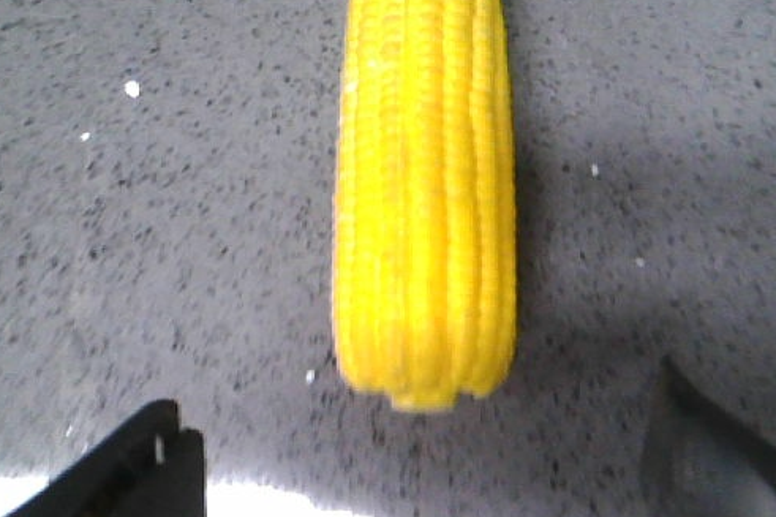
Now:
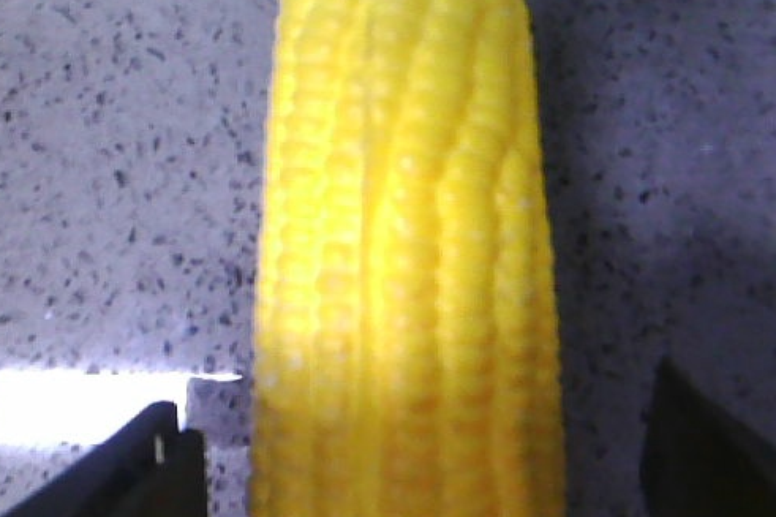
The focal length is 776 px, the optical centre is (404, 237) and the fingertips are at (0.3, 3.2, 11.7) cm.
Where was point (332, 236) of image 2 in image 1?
[390, 0]
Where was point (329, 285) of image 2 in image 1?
[388, 22]
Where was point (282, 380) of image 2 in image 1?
[361, 78]
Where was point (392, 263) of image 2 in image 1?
[420, 9]
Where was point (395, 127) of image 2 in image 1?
out of view
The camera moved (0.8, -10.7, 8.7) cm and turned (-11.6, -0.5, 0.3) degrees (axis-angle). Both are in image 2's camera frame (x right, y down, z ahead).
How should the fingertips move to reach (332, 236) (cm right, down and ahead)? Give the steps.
Same point in image 1: (390, 0)
Lens distortion: small
Corrected for the turn = (390, 0) rotated by (11.6, 0.5, -0.3) degrees = (394, -186)
Disparity in y = -186 - 236 = -422 px
Pixels from centre = -186 - 237 = -423 px
Depth = (focal length · move down - pixels from centre · move ahead) / disparity = (776 · (-10.7) - (-423) · 8.7) / (-422) = (-8303.2 - (-3680.1)) / (-422) = -4623.1 / (-422) = 11.0 cm
Right of the camera = (x - centre x) · depth / focal length = (332 - 404) · 11.0 / 776 = -1.0 cm
Down from the camera = (y - centre y) · depth / focal length = (236 - 237) · 11.0 / 776 = 0.0 cm
Offset = (right, down, depth) - fingertips = (-1.0, 0.0, 11.0) - (0.3, 3.2, 11.7) = (-1.3, -3.2, -0.7) cm
Between the fingers? no
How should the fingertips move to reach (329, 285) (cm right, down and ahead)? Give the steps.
Same point in image 1: (388, 22)
Lens distortion: small
Corrected for the turn = (388, 22) rotated by (11.6, 0.5, -0.3) degrees = (392, -160)
Disparity in y = -160 - 285 = -445 px
Pixels from centre = -160 - 237 = -397 px
Depth = (focal length · move down - pixels from centre · move ahead) / disparity = (776 · (-10.7) - (-397) · 8.7) / (-445) = (-8303.2 - (-3453.9)) / (-445) = -4849.3 / (-445) = 10.9 cm
Right of the camera = (x - centre x) · depth / focal length = (329 - 404) · 10.9 / 776 = -1.1 cm
Down from the camera = (y - centre y) · depth / focal length = (285 - 237) · 10.9 / 776 = 0.7 cm
Offset = (right, down, depth) - fingertips = (-1.1, 0.7, 10.9) - (0.3, 3.2, 11.7) = (-1.4, -2.5, -0.8) cm
Between the fingers? no
